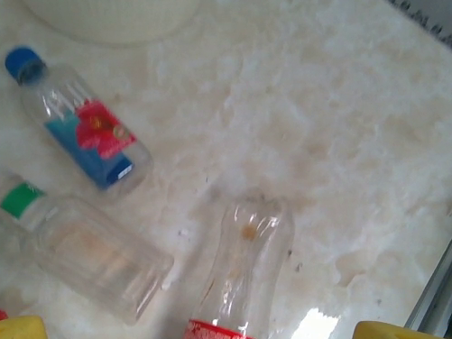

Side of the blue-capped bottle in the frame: left.
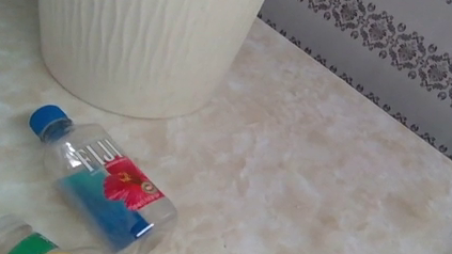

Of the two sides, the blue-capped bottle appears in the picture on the left.
